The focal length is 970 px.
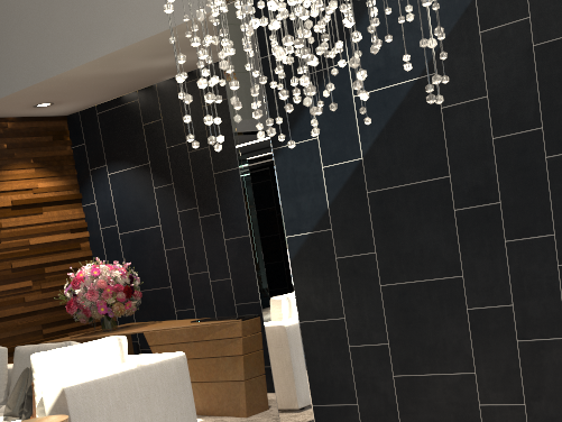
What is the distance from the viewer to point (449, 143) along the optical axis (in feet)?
18.3

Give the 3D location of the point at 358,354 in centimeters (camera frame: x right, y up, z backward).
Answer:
(49, -89, -606)

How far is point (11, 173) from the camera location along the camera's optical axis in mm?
8985

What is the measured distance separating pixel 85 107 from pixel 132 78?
45.7 inches

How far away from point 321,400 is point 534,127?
2.17 metres

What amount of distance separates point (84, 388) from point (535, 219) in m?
2.69

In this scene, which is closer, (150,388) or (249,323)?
(150,388)

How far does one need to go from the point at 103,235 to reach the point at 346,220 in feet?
13.0

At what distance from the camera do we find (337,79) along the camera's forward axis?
19.8 ft

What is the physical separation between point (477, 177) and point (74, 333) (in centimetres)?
499

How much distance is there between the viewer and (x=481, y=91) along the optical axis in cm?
545

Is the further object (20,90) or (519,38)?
(20,90)

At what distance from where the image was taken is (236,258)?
8.36 m

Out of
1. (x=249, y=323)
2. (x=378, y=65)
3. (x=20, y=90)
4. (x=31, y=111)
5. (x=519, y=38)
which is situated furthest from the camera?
(x=31, y=111)

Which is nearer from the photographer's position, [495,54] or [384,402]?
[495,54]

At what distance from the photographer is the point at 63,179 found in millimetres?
9444

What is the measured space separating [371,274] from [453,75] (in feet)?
4.01

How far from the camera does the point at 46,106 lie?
8841mm

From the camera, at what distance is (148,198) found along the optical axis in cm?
897

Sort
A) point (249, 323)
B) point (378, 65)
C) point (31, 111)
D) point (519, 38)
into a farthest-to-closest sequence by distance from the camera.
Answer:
point (31, 111) → point (249, 323) → point (378, 65) → point (519, 38)

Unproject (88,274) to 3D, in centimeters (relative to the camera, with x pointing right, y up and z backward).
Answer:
(-168, -54, -841)

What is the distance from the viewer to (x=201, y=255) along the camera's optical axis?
8.62 meters

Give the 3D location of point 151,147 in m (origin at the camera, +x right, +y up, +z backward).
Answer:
(-1.16, 0.55, -8.88)
